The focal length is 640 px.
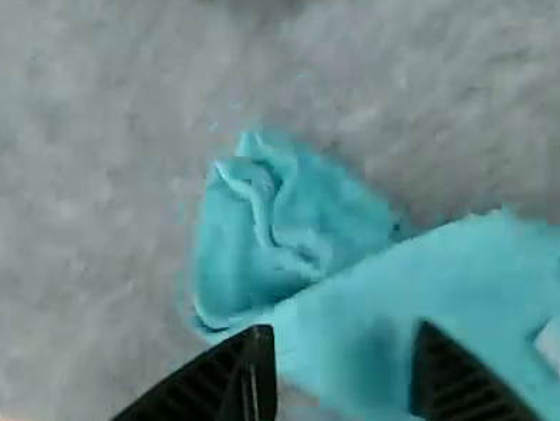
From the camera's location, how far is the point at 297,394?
0.822 ft

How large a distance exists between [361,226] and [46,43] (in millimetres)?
113

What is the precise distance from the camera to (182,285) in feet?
0.762

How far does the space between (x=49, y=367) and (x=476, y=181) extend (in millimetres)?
171

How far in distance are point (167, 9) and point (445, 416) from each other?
0.146 meters

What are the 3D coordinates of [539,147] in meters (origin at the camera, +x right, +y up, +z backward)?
(0.085, 0.021, -0.210)

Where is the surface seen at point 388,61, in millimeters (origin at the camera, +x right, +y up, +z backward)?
(33, 46, -200)

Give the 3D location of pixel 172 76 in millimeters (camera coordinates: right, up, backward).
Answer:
(-33, 41, -203)

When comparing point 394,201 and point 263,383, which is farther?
point 394,201

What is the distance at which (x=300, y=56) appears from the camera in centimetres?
20.0

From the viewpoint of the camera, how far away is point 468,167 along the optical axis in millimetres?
212

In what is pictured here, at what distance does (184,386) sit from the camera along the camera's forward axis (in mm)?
110

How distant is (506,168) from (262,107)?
0.083 metres

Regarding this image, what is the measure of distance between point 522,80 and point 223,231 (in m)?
0.106

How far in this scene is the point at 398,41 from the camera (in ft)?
0.648

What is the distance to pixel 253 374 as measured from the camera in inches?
4.62

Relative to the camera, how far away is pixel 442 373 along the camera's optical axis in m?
0.110

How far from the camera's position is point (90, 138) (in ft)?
0.695

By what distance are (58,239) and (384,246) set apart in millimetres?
112

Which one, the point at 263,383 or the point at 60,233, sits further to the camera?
the point at 60,233
